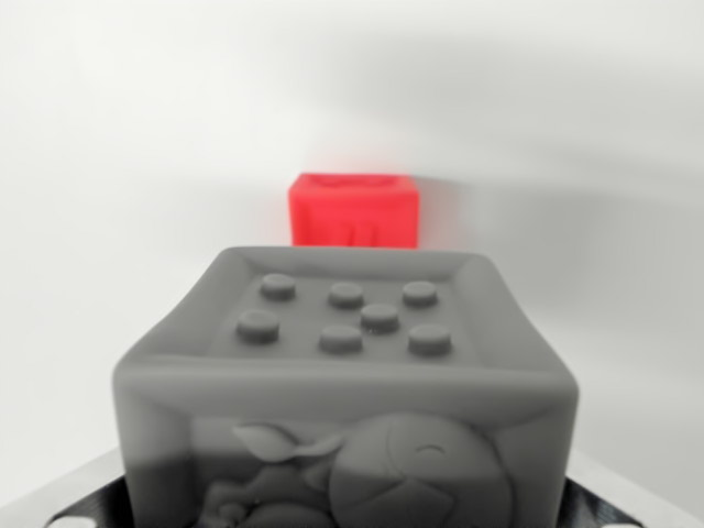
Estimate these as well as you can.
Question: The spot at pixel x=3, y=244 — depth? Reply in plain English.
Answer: The camera sees the spot at pixel x=3, y=244 at a depth of 293mm.

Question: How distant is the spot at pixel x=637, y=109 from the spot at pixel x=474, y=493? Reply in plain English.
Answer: The distance separating the spot at pixel x=474, y=493 and the spot at pixel x=637, y=109 is roughly 254mm.

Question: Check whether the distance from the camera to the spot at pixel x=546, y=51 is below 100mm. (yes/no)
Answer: no

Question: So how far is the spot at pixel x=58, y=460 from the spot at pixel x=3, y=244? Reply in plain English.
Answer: In the real scene, the spot at pixel x=58, y=460 and the spot at pixel x=3, y=244 are separated by 131mm, point to point.

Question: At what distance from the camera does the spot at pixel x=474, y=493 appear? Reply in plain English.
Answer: The spot at pixel x=474, y=493 appears at a camera distance of 73mm.

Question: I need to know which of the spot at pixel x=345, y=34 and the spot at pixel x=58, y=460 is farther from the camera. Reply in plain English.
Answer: Of the pair the spot at pixel x=345, y=34 and the spot at pixel x=58, y=460, the one farther out is the spot at pixel x=58, y=460.

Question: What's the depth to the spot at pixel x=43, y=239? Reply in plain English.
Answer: The camera is separated from the spot at pixel x=43, y=239 by 292mm.

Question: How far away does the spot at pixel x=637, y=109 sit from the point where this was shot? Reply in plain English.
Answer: The depth of the spot at pixel x=637, y=109 is 271mm.

